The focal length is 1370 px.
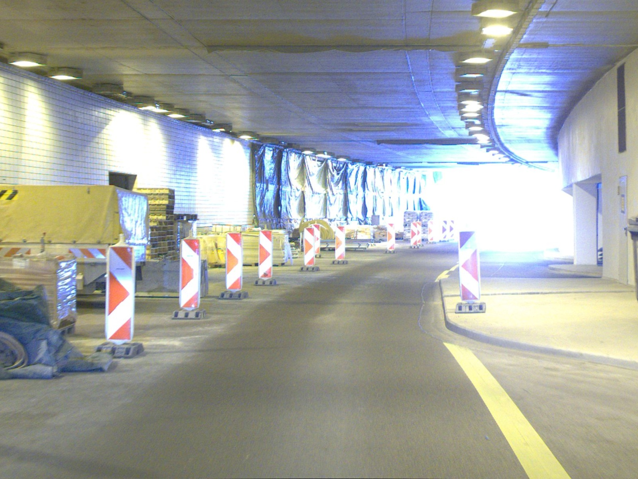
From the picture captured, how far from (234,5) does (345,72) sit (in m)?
9.35

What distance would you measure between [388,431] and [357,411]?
1039 mm

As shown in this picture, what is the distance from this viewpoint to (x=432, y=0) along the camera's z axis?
1874 centimetres

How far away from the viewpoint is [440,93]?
3312 centimetres

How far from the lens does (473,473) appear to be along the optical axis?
822cm

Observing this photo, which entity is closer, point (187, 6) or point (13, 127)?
point (187, 6)

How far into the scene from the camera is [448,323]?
19.4 metres

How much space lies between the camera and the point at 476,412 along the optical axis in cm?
1077

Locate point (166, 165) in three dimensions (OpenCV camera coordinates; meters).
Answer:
(-4.30, -2.06, 38.65)

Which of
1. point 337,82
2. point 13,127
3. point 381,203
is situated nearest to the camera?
point 13,127

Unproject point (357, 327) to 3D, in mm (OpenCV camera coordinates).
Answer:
(542, 1218, 19055)

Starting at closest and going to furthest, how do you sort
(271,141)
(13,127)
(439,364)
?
1. (439,364)
2. (13,127)
3. (271,141)

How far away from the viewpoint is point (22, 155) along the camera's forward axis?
26219 millimetres

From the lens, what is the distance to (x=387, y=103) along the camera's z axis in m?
36.2

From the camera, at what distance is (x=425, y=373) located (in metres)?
13.4

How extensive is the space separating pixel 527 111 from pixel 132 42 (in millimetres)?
17866

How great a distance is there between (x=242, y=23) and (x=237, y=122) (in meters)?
23.5

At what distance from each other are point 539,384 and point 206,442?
4.38 meters

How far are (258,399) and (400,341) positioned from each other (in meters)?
5.65

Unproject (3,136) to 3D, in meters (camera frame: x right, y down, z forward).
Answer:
(-5.80, -1.87, 25.12)

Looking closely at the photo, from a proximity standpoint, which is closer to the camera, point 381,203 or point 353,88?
point 353,88

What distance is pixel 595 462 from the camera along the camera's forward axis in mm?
8664

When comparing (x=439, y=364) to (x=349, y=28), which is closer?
(x=439, y=364)
